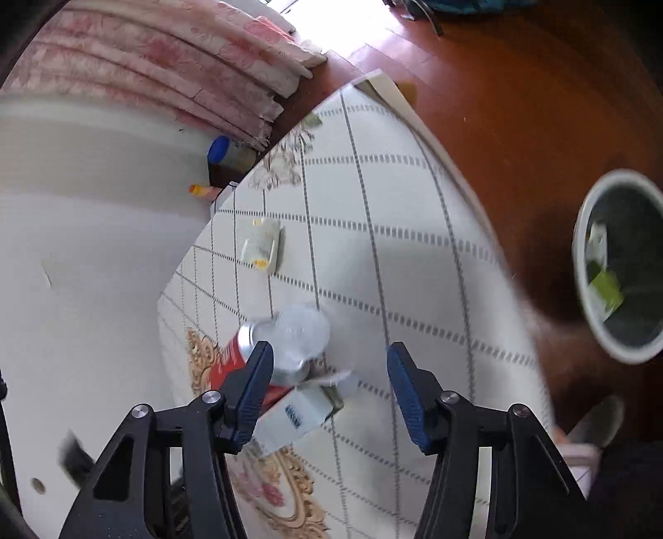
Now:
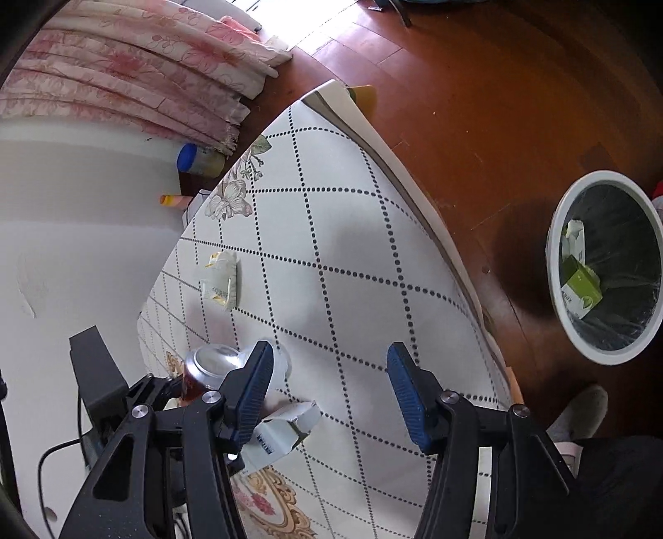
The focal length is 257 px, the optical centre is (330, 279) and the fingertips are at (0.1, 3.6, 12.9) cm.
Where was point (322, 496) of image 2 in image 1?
[345, 483]
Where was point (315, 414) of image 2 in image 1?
[352, 384]
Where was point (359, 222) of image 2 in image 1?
[411, 188]
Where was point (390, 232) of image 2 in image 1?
[441, 199]
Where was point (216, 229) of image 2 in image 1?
[259, 198]
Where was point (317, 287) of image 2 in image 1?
[367, 251]
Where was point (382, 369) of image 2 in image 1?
[431, 330]
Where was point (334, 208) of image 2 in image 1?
[386, 175]
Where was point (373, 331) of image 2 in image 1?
[424, 291]
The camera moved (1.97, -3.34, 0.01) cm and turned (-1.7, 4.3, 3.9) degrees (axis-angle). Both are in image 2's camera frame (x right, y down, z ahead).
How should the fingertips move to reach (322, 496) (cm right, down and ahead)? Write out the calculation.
Match in image 1: (345, 483)
Lens distortion: too large to triangulate
Depth by eye: about 18.1 cm
Right of the camera: about -0.8 cm
Down from the camera: about 21.1 cm
From the fingertips = (right, down, depth) - fingertips = (-0.8, 21.1, 18.1) - (0.1, 3.6, 12.9) = (-0.9, 17.5, 5.2) cm
Between the fingers? no
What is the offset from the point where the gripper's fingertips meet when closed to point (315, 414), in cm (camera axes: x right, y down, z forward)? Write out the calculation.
Match in image 1: (352, 384)
Lens distortion: too large to triangulate
Depth by eye: about 17.2 cm
Right of the camera: about -1.1 cm
Down from the camera: about 10.1 cm
From the fingertips = (right, down, depth) - fingertips = (-1.1, 10.1, 17.2) - (0.1, 3.6, 12.9) = (-1.2, 6.5, 4.3) cm
Between the fingers? no
